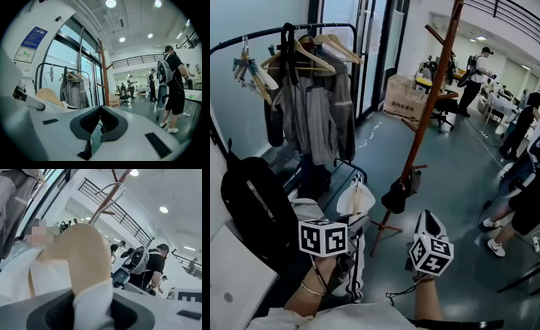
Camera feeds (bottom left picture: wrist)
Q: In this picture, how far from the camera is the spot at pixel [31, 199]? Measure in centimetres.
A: Approximately 129.5 centimetres
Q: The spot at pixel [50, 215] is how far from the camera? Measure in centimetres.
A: Approximately 293.3 centimetres
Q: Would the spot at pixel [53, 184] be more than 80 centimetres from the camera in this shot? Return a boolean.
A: True
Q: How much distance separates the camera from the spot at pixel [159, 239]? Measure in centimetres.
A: Approximately 679.7 centimetres
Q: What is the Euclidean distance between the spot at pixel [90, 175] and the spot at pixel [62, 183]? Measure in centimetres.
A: Approximately 219.8 centimetres
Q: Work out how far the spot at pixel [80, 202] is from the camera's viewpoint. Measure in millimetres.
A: Approximately 4164 millimetres
